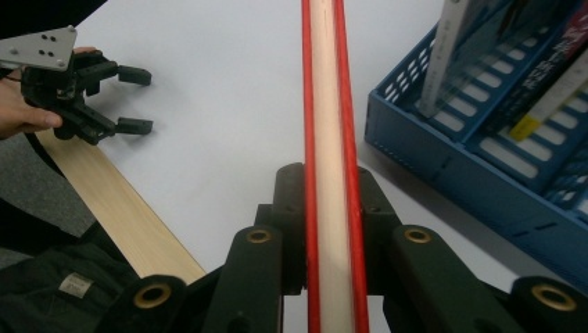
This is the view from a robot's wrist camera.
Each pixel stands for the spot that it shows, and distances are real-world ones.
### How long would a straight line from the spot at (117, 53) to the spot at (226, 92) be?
212 millimeters

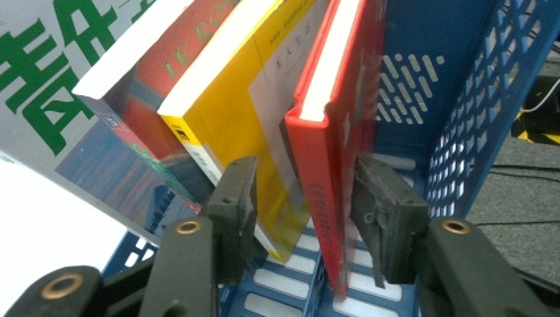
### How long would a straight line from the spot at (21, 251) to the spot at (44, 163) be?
307 millimeters

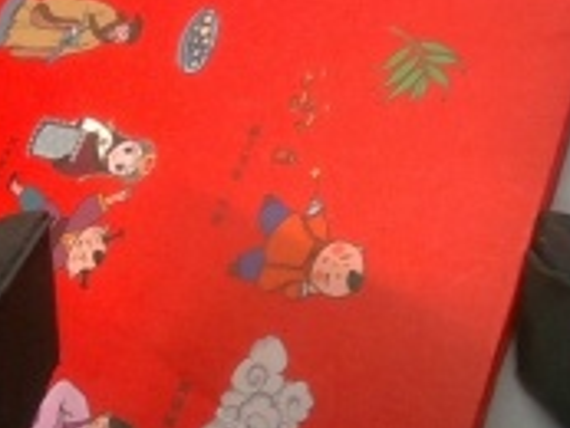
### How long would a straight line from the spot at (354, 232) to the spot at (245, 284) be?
17 millimeters

